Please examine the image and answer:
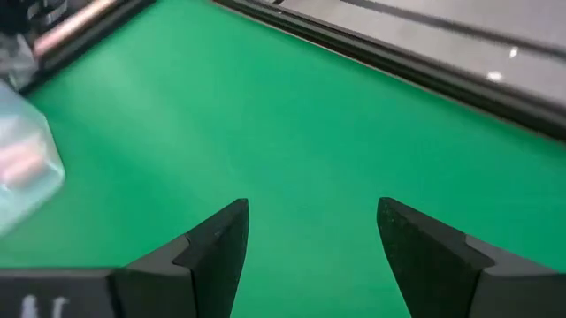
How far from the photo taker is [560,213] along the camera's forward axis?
7.41 inches

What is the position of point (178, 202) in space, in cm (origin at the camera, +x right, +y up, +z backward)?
(-10.4, -4.1, -27.9)

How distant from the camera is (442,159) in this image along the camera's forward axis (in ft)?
0.75

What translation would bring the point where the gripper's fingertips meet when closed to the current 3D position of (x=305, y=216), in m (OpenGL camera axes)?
(0.007, -0.028, -0.127)

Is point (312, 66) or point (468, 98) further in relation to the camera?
point (312, 66)

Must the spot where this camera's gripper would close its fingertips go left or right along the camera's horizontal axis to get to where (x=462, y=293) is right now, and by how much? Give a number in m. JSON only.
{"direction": "right", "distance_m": 0.029}

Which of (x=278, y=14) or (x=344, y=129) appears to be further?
(x=278, y=14)

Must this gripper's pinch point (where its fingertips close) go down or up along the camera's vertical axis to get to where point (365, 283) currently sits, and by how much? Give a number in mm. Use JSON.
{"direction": "down", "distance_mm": 67}

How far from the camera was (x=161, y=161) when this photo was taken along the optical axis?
0.31 metres

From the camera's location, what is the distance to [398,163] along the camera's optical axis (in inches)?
9.36

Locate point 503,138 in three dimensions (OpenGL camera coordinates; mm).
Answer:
(175, 18, -224)

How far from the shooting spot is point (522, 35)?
1.30m

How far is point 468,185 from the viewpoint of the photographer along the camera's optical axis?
21.3 cm

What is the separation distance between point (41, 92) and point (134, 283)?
588 mm

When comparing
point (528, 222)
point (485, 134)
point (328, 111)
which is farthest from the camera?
point (328, 111)

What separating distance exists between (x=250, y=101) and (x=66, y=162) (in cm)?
24.8

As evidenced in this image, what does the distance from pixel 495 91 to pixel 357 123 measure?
0.378ft

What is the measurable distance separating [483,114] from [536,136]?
1.57 inches

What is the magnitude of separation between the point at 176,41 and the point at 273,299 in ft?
1.30

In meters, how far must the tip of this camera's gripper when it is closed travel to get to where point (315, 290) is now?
0.12

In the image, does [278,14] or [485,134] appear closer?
[485,134]

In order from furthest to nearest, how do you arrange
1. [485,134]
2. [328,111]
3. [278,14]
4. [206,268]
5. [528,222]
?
[278,14]
[328,111]
[485,134]
[528,222]
[206,268]

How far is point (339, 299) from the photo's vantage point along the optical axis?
19.7cm

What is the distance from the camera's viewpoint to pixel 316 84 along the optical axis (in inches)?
12.27

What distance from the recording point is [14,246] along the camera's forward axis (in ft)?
1.00

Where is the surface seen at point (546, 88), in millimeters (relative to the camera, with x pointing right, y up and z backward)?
(1058, 291, -1140)

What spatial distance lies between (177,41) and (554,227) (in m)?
0.48
